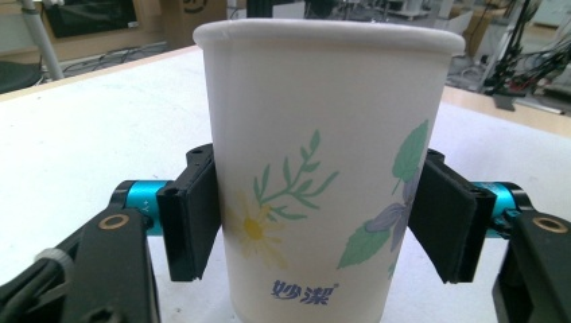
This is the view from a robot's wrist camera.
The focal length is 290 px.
> Please give distance of the paper cup at (323, 167) from pixel (210, 77). No need to be exact.
Approx. 35 millimeters
> how far behind the paper cup at (323, 167), depth-wise, is pixel (27, 248)? No need to be exact.
Approx. 79 millimeters
> How far back from the lens is pixel (373, 272)? No need to be exact.
Approx. 80 millimeters
> Not the pixel distance, the real one: how far is pixel (373, 272) from pixel (57, 136)? No need to be exact.
Approx. 248 millimeters
> In this image, is pixel (290, 115) over 34 millimeters away from the camera?
Yes
> Tell me the distance between the camera and pixel (210, 77). No need to be exact.
Approx. 71 millimeters
